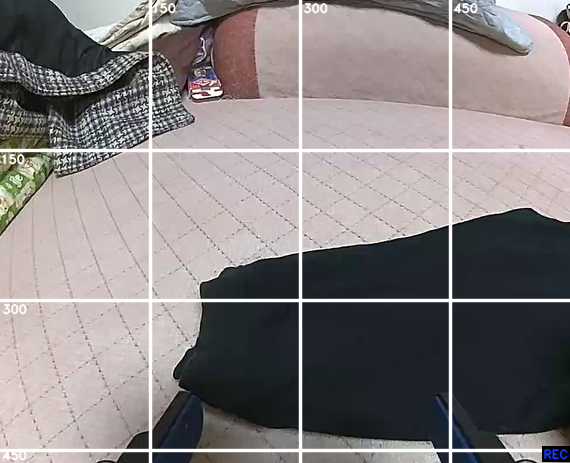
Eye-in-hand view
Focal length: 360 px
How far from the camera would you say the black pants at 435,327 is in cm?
22.1
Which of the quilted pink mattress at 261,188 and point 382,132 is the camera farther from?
point 382,132
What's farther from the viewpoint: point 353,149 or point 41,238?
point 353,149
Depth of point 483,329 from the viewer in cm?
21.6
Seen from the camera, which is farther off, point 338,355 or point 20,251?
point 20,251
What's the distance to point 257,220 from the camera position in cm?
34.3
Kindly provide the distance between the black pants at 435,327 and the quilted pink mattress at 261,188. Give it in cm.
23.6
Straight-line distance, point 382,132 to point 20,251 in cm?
49.6
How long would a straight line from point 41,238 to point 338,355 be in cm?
36.6
